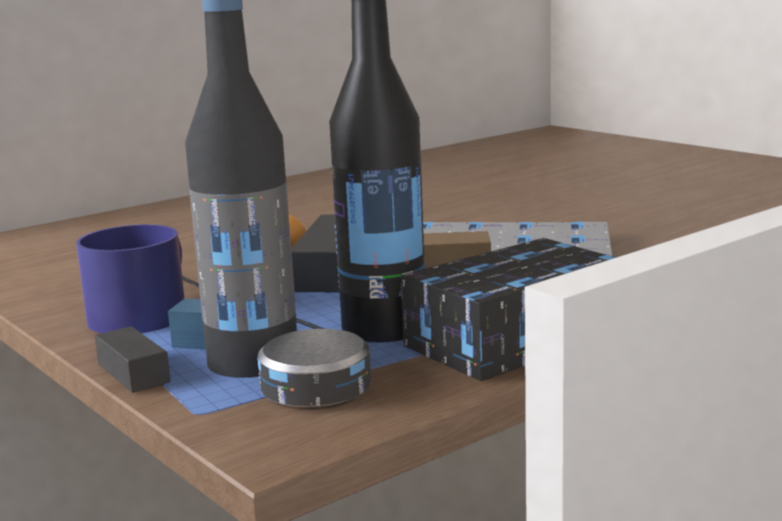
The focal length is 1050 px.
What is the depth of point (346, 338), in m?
0.82
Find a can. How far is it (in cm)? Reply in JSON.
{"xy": [314, 369], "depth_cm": 76.5}
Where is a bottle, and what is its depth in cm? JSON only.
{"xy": [238, 204], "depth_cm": 79.9}
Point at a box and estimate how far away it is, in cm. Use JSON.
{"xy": [482, 304], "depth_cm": 79.6}
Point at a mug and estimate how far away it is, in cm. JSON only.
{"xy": [130, 277], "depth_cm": 93.3}
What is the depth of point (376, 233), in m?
0.87
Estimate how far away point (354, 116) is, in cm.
85.3
